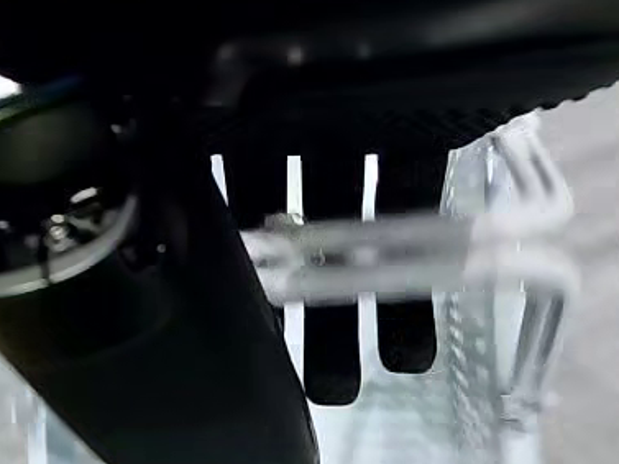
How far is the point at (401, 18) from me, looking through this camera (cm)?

5.3 centimetres

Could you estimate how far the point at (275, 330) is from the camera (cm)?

7.4 centimetres

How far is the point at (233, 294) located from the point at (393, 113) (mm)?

31 millimetres

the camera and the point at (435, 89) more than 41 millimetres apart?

Yep

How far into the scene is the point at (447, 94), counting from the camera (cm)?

6.2 centimetres

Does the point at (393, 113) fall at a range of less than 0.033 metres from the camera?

Nope

